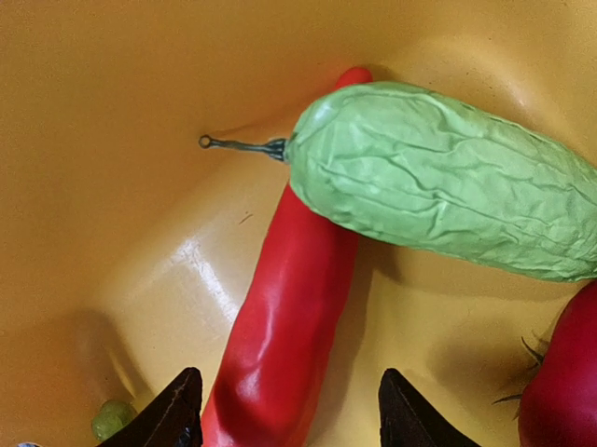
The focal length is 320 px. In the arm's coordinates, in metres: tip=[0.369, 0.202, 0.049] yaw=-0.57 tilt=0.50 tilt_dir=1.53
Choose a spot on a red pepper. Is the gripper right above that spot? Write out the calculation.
Red pepper: at (262, 404)
Where the gripper would land: (291, 386)
Gap right in the image ≈ -0.008 m
Gap up in the image ≈ -0.004 m
Image right, in the arm's axes = (cos(yaw), sin(yaw)) = (cos(-0.57), sin(-0.57)) = (0.842, -0.540)
Image up, in the arm's axes = (-sin(yaw), cos(yaw)) = (0.540, 0.842)
Move = gap right × image right + gap up × image up = -0.008 × (0.842, -0.540) + (-0.004) × (0.540, 0.842) = (-0.009, 0.001) m
New position = tip + move = (0.369, 0.202) + (-0.009, 0.001) = (0.360, 0.203) m
Length of the move = √((-0.009)² + 0.001²) = 0.009 m
Lined up (within 0.02 m)? 0.009 < 0.02, so yes
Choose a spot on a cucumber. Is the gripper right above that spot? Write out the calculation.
Cucumber: at (405, 165)
Where the gripper would land: (291, 386)
Gap right in the image ≈ 0.031 m
Gap up in the image ≈ 0.064 m
Image right, in the arm's axes = (cos(yaw), sin(yaw)) = (cos(-0.57), sin(-0.57)) = (0.842, -0.540)
Image up, in the arm's axes = (-sin(yaw), cos(yaw)) = (0.540, 0.842)
Move = gap right × image right + gap up × image up = 0.031 × (0.842, -0.540) + 0.064 × (0.540, 0.842) = (0.061, 0.037) m
New position = tip + move = (0.369, 0.202) + (0.061, 0.037) = (0.430, 0.239) m
Length of the move = √(0.061² + 0.037²) = 0.071 m
Lined up (within 0.02 m)? 0.071 ≥ 0.02, so no
